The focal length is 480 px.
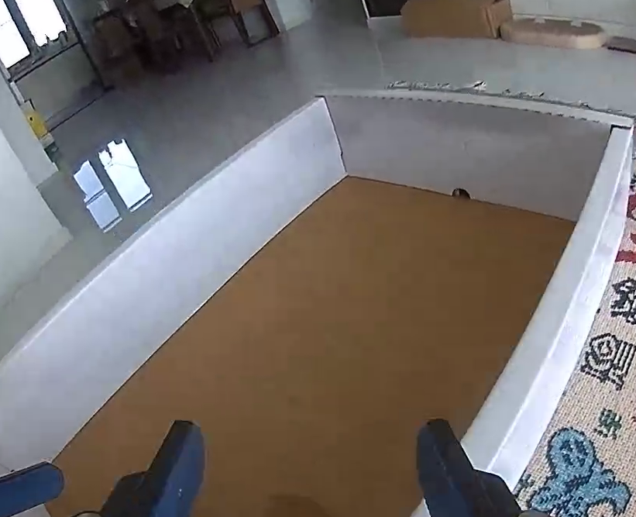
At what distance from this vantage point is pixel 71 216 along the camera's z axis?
2.19 m

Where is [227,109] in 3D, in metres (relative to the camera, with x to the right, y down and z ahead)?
(-0.519, -0.874, 2.659)

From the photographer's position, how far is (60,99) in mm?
4449

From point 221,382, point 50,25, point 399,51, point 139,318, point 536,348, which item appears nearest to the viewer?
point 536,348

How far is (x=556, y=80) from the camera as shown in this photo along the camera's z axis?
1.81 m

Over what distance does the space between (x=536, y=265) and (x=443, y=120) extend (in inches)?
5.78

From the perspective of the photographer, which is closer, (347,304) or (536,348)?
(536,348)

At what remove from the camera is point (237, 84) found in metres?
3.03

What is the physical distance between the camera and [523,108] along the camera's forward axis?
33.4cm

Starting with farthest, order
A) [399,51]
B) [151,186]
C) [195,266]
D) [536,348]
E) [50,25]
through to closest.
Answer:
[50,25] → [399,51] → [151,186] → [195,266] → [536,348]

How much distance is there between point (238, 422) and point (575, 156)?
12.46 inches

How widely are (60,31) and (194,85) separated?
90.53 inches

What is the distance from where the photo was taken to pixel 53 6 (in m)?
4.02

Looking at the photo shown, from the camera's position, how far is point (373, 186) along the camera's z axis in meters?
0.48

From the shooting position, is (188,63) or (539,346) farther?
(188,63)

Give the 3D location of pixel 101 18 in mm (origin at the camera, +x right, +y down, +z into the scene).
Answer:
(-2291, -2658, 4313)

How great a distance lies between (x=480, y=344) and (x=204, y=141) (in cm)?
226.9

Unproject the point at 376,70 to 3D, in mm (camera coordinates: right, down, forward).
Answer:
(317, -1030, 2452)

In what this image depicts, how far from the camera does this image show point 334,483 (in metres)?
0.25

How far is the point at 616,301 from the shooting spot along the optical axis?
0.956 ft

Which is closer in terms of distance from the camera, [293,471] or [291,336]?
[293,471]

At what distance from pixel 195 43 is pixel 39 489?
4.51 metres

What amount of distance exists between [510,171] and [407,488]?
268 mm
